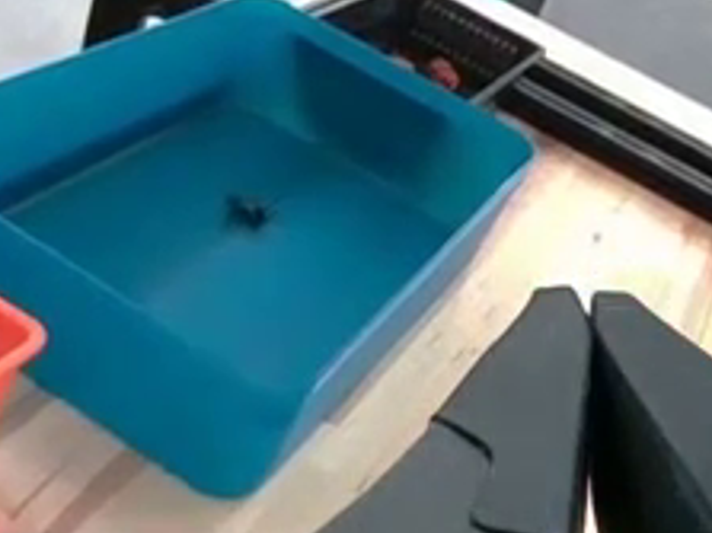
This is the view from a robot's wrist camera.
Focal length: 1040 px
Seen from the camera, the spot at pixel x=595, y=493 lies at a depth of 9.1 centimeters.
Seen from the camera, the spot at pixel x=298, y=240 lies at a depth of 52.1 centimeters.
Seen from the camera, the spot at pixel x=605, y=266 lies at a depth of 58.3 centimeters.
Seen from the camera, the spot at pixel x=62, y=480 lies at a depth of 37.9 centimeters.
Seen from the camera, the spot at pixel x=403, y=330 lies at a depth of 46.5 centimeters.
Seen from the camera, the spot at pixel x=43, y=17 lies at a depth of 235.6 centimeters.
